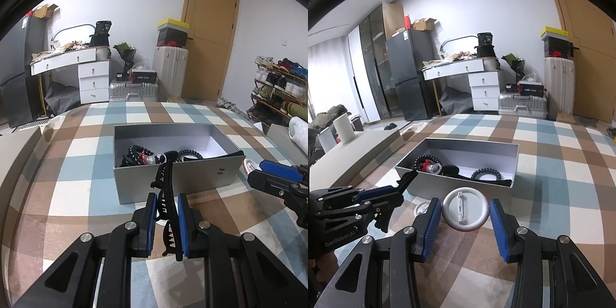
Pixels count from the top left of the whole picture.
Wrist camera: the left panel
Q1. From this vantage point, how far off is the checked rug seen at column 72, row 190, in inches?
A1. 7.6 inches

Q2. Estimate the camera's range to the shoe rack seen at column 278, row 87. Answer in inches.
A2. 35.4 inches

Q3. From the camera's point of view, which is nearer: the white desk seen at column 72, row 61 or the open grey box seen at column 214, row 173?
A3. the open grey box

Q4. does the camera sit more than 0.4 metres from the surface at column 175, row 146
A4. no

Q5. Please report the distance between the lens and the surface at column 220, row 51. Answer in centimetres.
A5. 171.0 centimetres

